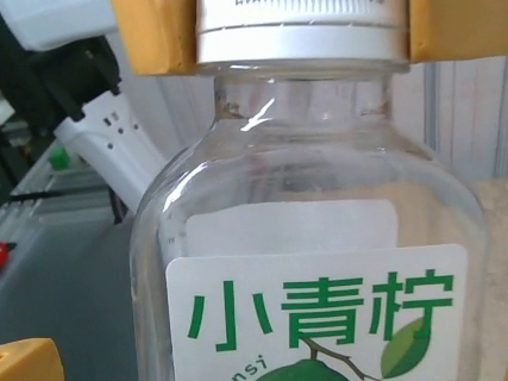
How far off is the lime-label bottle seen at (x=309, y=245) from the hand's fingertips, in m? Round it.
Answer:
Around 0.03m.
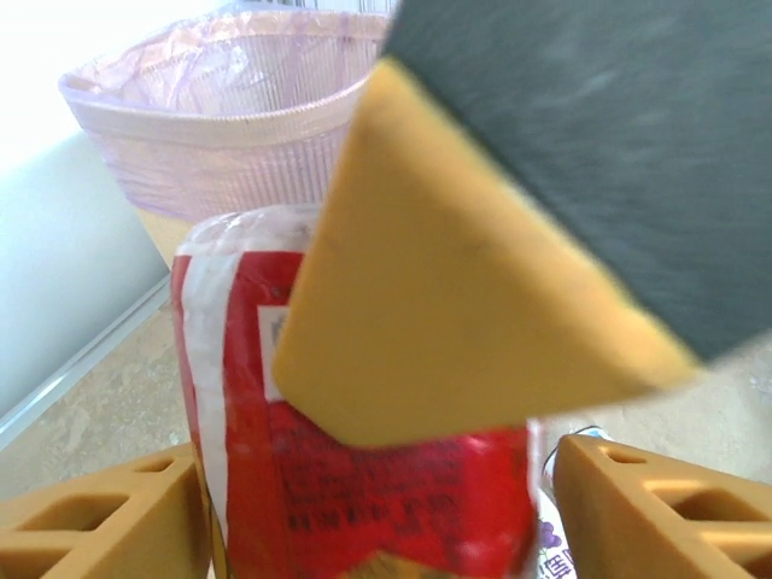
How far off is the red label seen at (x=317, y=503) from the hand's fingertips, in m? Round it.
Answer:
Around 0.03m.
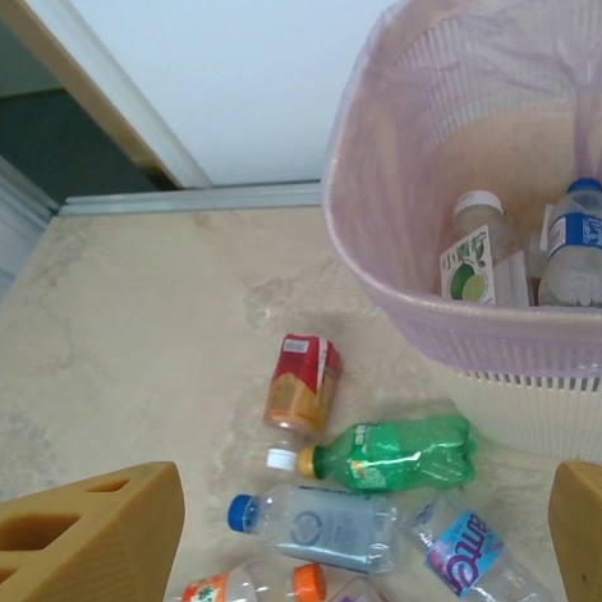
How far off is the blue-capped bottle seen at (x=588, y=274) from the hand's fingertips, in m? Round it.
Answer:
Around 0.29m.
